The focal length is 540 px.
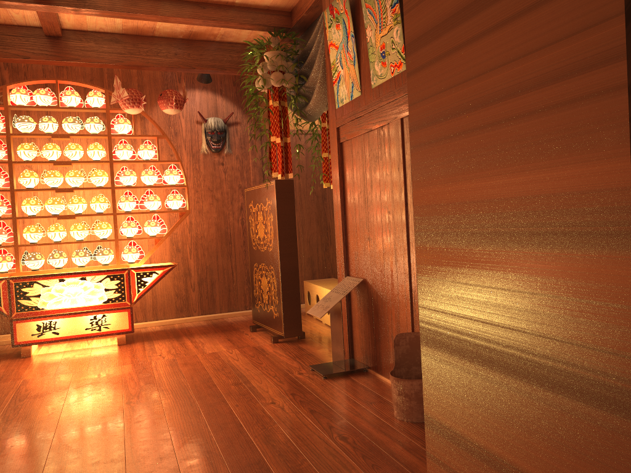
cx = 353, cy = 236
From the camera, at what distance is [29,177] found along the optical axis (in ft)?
14.2

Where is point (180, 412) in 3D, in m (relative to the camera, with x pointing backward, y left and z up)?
(-2.72, 0.87, -0.88)

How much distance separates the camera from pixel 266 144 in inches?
161

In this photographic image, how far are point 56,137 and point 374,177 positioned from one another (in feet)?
9.55

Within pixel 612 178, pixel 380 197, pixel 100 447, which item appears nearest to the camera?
pixel 612 178

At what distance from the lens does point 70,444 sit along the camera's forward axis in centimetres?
238

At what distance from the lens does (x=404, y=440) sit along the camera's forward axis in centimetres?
223

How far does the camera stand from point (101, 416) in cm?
274

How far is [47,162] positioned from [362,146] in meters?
2.80

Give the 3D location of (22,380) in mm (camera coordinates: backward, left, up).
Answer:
(-3499, 2127, -928)

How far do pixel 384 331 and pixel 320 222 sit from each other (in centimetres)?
307

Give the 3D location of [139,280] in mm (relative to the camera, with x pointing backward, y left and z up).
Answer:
(-4561, 1792, -369)

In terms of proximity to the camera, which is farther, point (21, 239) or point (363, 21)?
point (21, 239)

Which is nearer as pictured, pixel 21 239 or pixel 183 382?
pixel 183 382

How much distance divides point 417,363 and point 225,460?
98 cm

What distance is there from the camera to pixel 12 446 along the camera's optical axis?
2.40 m

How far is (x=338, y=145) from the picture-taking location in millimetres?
3459

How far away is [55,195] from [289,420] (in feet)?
12.0

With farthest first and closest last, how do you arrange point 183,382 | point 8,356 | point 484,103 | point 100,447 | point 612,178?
point 8,356
point 183,382
point 100,447
point 484,103
point 612,178

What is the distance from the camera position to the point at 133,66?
4.51 metres

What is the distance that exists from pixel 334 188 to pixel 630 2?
122 inches

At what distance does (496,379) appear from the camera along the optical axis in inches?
12.4

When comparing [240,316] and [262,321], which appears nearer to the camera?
[262,321]
